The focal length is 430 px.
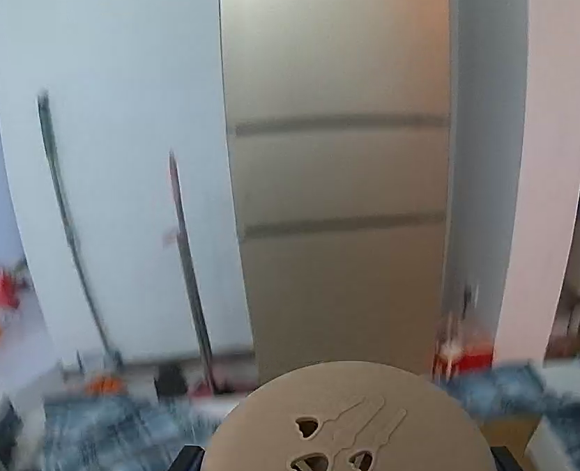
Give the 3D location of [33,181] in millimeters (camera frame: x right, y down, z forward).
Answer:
(-983, -262, 1439)

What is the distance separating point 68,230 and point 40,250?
17.0 centimetres

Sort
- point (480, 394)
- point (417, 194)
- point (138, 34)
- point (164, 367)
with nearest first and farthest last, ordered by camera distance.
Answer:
point (480, 394)
point (417, 194)
point (138, 34)
point (164, 367)

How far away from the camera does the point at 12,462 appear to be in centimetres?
34.0

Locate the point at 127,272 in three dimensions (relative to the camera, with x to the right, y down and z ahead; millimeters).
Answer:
(-632, 116, 1579)

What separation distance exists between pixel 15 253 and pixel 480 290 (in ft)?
10.775

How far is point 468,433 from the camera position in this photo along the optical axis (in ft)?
0.301

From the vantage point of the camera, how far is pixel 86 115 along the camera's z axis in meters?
1.388

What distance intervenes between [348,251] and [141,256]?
87.0 cm

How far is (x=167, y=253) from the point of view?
61.71 inches

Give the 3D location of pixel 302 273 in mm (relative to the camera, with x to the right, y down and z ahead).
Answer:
(32, 95, 1068)

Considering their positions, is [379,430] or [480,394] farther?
[480,394]

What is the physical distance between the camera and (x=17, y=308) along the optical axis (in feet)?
8.248

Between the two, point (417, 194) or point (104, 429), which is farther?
point (417, 194)

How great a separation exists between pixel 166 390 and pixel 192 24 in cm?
135.7

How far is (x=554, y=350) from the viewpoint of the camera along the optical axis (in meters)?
1.579

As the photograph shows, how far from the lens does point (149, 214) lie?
151.8 cm

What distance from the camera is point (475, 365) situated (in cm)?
127.1

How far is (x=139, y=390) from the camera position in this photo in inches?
62.51

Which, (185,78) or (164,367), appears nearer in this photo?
(185,78)

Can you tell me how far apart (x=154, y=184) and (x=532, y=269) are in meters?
1.301

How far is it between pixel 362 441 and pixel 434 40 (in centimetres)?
101.6

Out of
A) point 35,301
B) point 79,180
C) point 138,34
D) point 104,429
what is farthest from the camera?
point 35,301
